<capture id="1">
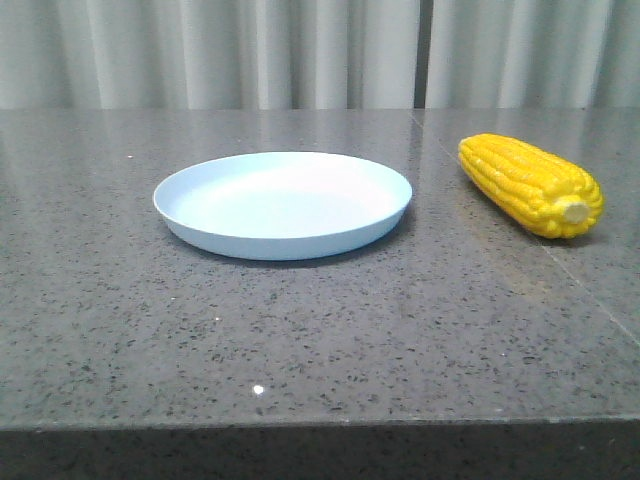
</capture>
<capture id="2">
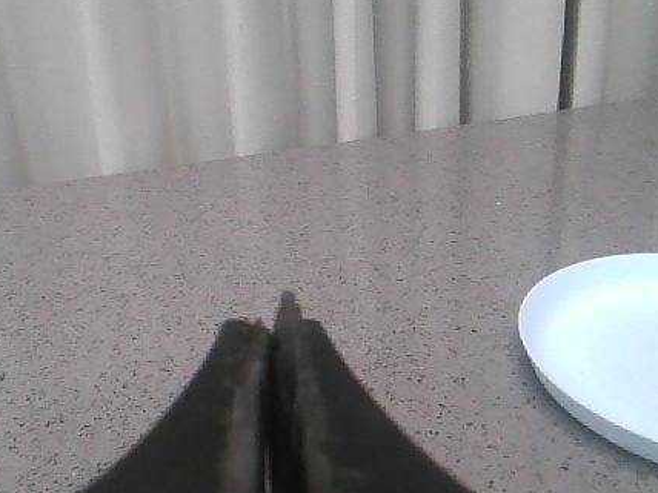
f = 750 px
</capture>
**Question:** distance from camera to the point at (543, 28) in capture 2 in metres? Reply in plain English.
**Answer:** Relative to the camera, the point at (543, 28) in capture 2 sits at a depth of 0.786 metres.

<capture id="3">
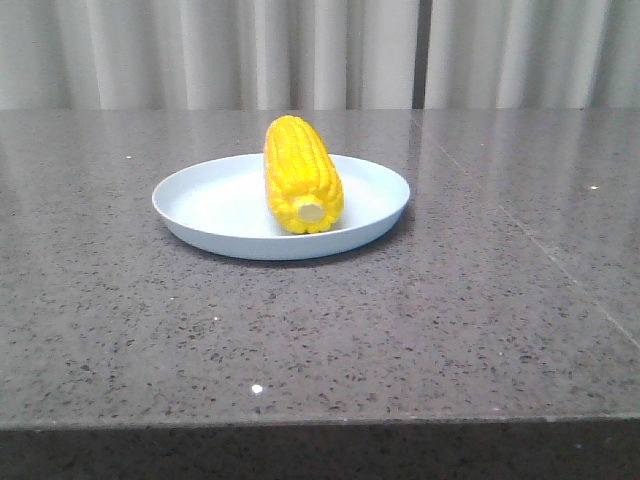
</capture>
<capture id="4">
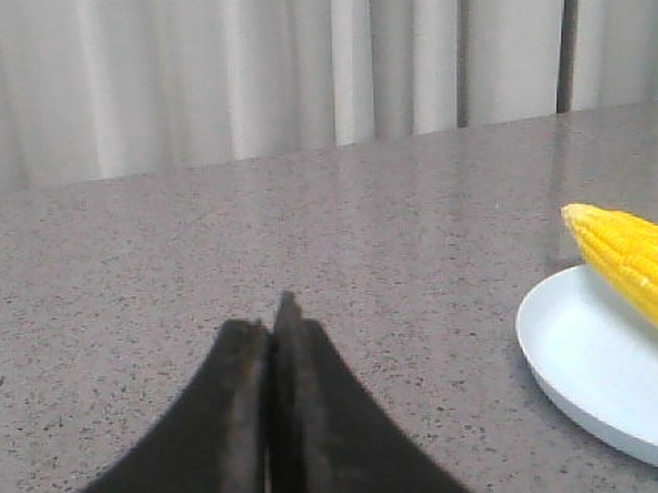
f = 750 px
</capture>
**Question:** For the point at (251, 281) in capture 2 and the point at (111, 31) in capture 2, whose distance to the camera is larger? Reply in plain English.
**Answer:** Looking at the point at (251, 281) in capture 2 and the point at (111, 31) in capture 2, the one further back is the point at (111, 31) in capture 2.

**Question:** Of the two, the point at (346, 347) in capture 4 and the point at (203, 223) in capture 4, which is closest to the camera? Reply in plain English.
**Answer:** Of the point at (346, 347) in capture 4 and the point at (203, 223) in capture 4, the lower depth value goes to the point at (346, 347) in capture 4.

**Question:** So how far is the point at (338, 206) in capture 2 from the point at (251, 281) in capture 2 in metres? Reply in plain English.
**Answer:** The point at (338, 206) in capture 2 and the point at (251, 281) in capture 2 sit about 0.138 metres from each other.

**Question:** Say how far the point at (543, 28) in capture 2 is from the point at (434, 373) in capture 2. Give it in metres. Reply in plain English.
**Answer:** The 3D distance between the point at (543, 28) in capture 2 and the point at (434, 373) in capture 2 comes to 0.504 metres.

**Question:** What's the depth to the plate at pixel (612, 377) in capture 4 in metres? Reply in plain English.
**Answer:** The plate at pixel (612, 377) in capture 4 has a depth from the camera of 0.404 metres.

